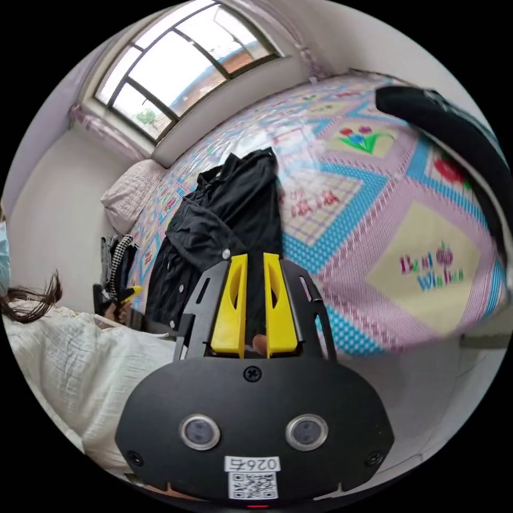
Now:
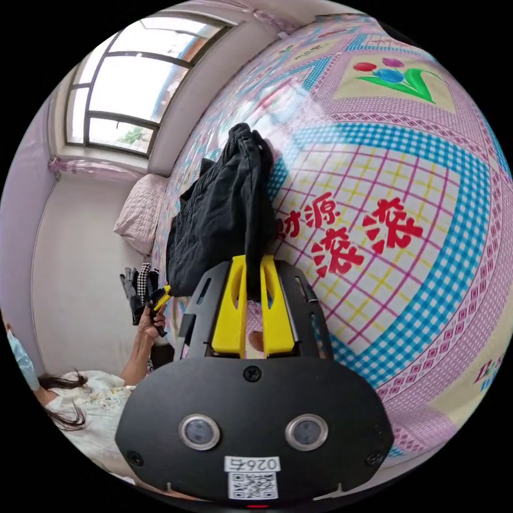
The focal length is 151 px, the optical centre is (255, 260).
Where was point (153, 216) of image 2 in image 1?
[142, 199]
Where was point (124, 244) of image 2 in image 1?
[104, 217]
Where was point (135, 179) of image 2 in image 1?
[136, 159]
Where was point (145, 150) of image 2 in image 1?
[155, 137]
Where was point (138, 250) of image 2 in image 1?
[114, 228]
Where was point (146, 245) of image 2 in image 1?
[126, 224]
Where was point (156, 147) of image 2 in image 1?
[168, 138]
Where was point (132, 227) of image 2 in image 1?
[119, 203]
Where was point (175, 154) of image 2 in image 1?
[181, 149]
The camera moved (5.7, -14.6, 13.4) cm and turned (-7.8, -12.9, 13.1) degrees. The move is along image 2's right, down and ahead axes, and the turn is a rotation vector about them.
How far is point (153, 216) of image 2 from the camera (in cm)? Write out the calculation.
In image 1: (142, 199)
Lens distortion: too large to triangulate
Depth by eye ~ 187.1 cm
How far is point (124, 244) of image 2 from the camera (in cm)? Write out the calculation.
In image 1: (104, 217)
Lens distortion: too large to triangulate
Depth by eye ~ 200.2 cm
